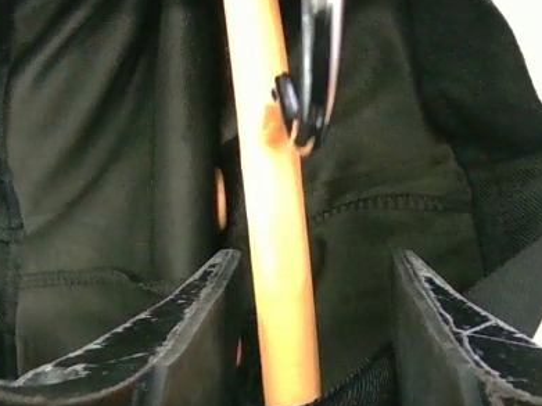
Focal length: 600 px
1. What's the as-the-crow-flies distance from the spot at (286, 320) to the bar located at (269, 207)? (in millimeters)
approximately 23 mm
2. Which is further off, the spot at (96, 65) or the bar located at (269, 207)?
the spot at (96, 65)
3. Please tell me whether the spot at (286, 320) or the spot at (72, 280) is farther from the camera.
the spot at (72, 280)
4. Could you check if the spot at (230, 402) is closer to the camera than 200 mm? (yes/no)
yes
